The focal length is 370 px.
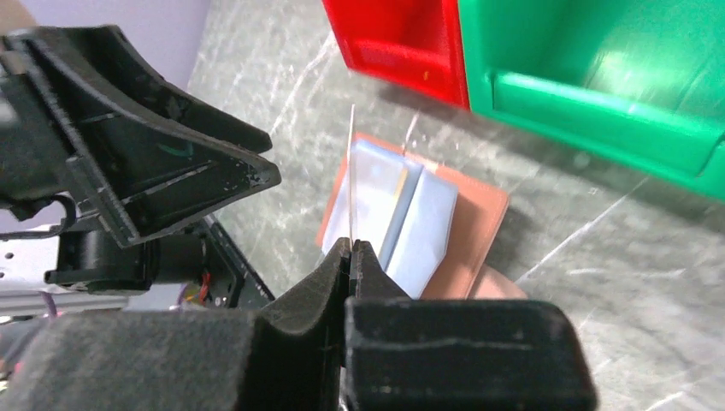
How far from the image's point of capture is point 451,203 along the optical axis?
224 millimetres

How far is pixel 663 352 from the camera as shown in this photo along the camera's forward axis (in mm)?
160

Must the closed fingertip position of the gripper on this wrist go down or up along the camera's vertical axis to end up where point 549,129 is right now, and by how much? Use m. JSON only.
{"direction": "up", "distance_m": 0.053}

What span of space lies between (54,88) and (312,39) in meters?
0.263

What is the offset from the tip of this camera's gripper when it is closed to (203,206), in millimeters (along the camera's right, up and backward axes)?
(-84, 17, -52)

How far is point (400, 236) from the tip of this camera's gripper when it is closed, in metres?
0.110

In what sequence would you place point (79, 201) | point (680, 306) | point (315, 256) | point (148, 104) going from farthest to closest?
point (315, 256) > point (148, 104) > point (79, 201) > point (680, 306)

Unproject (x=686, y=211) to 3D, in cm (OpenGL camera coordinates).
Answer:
(13.8, -0.4, -16.0)

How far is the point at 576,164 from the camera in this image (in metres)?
0.193

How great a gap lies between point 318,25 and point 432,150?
0.679 ft

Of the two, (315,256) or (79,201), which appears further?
(315,256)

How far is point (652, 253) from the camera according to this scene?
0.544 feet

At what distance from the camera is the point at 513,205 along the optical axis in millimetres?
213

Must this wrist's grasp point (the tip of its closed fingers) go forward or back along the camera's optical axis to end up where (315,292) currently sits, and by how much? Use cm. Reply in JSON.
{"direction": "back", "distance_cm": 5.9}

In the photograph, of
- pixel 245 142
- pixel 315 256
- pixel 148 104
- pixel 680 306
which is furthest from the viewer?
pixel 315 256

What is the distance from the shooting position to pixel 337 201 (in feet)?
1.014

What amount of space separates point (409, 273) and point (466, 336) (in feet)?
0.715

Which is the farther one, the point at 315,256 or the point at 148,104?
the point at 315,256

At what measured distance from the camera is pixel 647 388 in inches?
6.37

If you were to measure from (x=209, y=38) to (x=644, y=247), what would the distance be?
2.047 feet

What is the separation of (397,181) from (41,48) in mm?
193

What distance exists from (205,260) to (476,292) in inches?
14.20

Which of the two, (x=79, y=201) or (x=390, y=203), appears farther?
(x=390, y=203)

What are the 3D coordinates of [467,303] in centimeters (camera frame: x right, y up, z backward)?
(0.9, -0.9, -3.4)

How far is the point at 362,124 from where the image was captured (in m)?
0.311

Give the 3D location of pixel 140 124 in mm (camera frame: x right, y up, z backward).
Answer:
(-109, 38, -175)

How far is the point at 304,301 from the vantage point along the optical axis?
0.275 feet
